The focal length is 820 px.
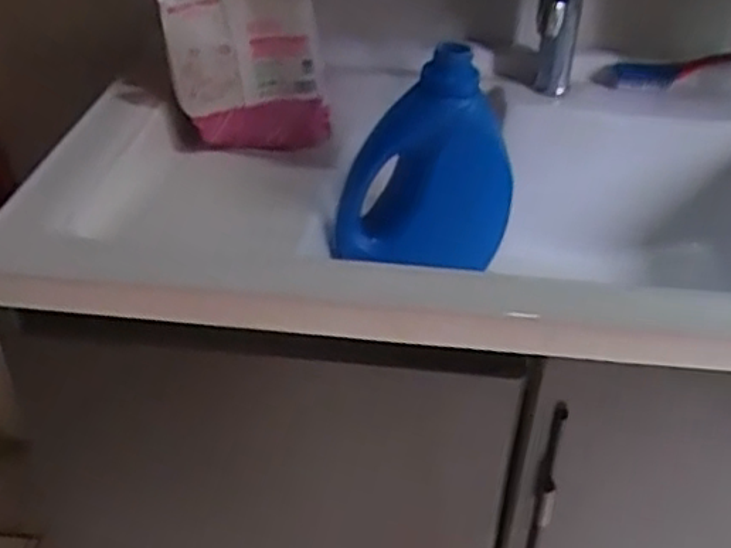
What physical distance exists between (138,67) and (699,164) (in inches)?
25.96

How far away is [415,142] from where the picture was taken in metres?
0.78

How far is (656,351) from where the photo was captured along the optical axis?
2.030ft

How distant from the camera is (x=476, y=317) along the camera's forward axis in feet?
2.07

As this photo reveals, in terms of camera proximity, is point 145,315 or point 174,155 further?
point 174,155

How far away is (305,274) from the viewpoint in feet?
2.21

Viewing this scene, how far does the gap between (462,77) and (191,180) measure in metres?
0.30

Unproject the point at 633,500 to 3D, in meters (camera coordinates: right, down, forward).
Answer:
(0.253, 0.213, 0.764)

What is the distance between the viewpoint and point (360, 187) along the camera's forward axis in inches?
32.40

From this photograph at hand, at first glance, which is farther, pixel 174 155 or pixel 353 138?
pixel 353 138

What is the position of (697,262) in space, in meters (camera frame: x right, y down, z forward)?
(0.391, -0.013, 0.948)

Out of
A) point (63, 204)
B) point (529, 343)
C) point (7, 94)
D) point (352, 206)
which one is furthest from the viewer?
point (7, 94)

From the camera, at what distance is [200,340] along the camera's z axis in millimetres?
684

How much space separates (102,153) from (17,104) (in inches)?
11.64

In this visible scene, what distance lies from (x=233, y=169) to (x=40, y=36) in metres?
0.28

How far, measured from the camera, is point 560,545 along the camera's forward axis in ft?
2.62

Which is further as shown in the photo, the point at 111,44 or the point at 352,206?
the point at 111,44

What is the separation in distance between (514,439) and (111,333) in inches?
14.25

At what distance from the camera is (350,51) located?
99.7 centimetres

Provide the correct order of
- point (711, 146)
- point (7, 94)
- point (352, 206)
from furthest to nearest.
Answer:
point (7, 94)
point (711, 146)
point (352, 206)

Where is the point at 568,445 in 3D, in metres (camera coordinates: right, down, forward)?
(0.182, 0.153, 0.729)

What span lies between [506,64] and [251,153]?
320 millimetres

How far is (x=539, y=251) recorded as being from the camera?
1.02 m
